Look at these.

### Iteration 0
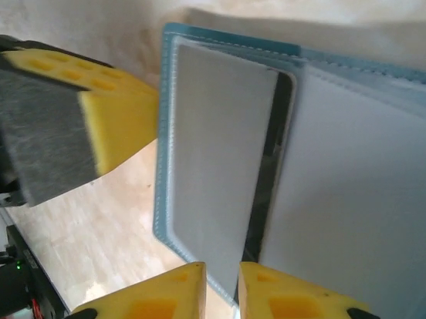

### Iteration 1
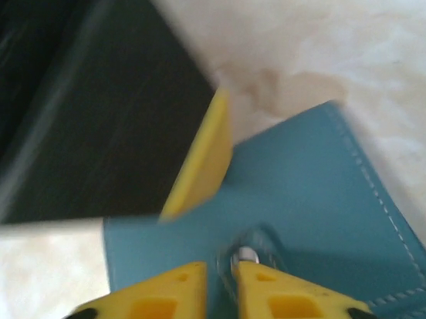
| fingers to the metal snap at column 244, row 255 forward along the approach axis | 15 mm |
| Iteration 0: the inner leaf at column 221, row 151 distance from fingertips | 47 mm |
